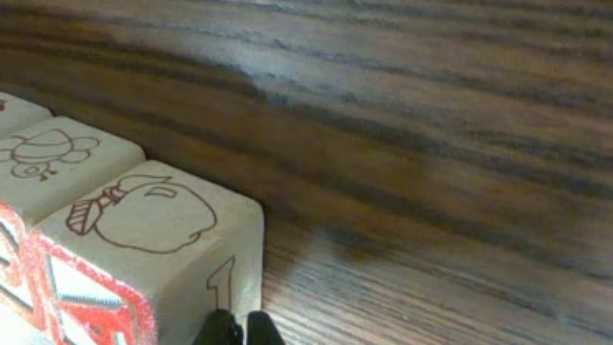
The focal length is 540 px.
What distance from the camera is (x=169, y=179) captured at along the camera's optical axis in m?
0.105

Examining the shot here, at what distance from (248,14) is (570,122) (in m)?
0.048

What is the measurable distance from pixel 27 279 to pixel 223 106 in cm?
4.9

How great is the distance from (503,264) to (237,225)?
1.67 inches

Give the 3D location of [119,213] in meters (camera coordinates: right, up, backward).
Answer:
(-0.033, -0.007, -0.093)

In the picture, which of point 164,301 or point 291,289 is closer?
point 164,301

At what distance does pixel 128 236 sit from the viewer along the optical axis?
3.47 inches

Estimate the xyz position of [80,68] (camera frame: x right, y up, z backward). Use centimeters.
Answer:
(-5.0, 2.3, -11.1)

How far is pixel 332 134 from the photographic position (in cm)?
8.7

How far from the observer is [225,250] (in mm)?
92

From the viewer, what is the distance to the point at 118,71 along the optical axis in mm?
106

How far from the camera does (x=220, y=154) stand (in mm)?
101

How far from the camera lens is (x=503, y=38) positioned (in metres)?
0.070

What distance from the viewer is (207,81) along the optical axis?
0.314 ft

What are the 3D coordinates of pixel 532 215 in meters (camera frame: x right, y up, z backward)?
(0.030, -0.006, -0.078)

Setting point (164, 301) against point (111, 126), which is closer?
point (164, 301)

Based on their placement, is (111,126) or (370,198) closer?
(370,198)

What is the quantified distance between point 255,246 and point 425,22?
51 mm

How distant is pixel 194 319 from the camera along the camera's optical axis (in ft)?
0.291

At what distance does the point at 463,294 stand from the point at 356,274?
1.8 cm
